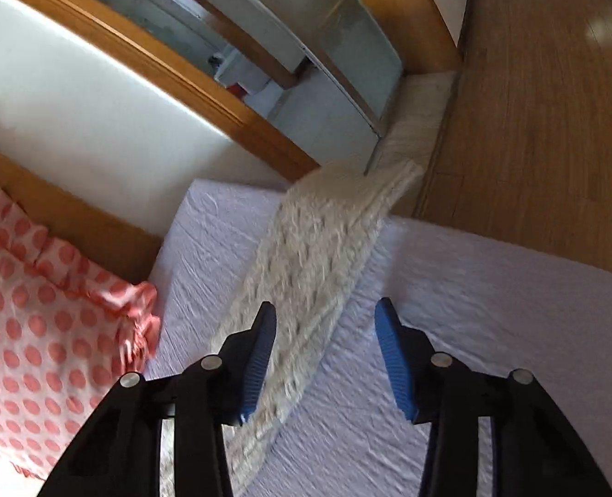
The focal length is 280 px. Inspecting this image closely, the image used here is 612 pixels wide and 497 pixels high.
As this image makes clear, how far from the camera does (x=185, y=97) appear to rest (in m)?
0.344

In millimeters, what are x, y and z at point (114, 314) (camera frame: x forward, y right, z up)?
(289, -241, -84)

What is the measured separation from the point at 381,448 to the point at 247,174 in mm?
424

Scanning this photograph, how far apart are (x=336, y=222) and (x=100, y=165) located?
1.126 feet

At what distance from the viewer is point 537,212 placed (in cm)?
54.0

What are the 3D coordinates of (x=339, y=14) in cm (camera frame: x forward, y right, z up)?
(76.9, 10.6, 86.0)

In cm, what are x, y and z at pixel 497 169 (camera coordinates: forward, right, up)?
(65.1, 54.5, 22.4)

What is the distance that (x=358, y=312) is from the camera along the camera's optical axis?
0.123 m

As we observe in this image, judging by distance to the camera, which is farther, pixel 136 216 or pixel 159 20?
pixel 159 20

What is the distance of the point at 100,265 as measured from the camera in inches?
11.64

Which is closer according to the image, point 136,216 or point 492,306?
point 492,306

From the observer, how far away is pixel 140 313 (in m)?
0.280

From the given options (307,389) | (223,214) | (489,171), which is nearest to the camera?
(307,389)

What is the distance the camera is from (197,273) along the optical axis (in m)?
0.236

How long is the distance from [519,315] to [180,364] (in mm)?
236

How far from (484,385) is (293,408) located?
0.094 m

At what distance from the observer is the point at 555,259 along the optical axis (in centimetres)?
7.3

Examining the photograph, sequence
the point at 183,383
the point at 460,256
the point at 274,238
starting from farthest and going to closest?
1. the point at 274,238
2. the point at 460,256
3. the point at 183,383

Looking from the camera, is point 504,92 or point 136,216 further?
point 504,92

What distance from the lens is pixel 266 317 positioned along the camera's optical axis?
0.111 meters

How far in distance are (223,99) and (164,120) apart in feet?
0.305

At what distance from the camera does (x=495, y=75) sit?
28.62 inches

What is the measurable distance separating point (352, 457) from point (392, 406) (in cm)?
3.1
